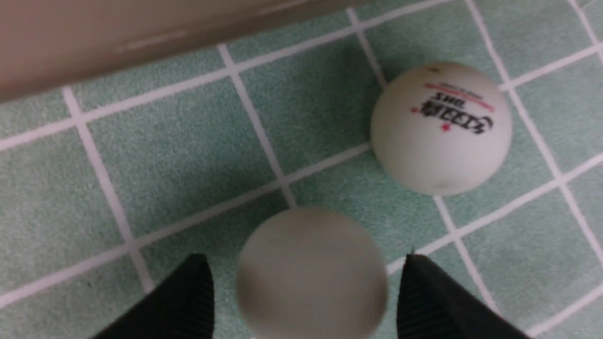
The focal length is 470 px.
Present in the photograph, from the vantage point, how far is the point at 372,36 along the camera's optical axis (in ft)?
0.562

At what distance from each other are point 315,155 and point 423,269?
6.2 cm

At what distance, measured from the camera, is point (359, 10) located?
172mm

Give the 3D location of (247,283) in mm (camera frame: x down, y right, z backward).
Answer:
(27, -12, -110)

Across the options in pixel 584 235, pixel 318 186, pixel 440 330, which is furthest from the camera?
pixel 584 235

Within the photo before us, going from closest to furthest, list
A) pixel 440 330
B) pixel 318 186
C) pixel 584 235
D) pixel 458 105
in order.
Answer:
1. pixel 440 330
2. pixel 458 105
3. pixel 318 186
4. pixel 584 235

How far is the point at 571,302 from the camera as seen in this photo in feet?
0.556

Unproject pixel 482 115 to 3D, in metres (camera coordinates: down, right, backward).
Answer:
(-0.014, 0.048, -0.126)

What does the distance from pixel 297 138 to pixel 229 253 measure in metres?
0.043

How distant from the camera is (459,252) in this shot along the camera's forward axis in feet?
0.532

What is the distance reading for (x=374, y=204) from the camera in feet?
0.518

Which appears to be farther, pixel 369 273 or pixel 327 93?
pixel 327 93

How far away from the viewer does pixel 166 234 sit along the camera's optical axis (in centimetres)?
13.9

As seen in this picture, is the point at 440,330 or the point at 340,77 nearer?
the point at 440,330

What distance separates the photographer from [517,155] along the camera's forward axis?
0.177m

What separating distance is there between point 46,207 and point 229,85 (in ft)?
0.211

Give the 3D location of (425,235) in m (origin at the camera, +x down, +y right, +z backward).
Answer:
(0.022, 0.042, -0.160)

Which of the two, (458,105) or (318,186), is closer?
(458,105)

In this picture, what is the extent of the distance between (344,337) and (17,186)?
0.320 ft

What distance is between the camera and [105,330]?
0.081 m

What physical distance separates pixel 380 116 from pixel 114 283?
0.294ft

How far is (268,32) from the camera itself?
0.161 metres

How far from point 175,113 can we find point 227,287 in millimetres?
56
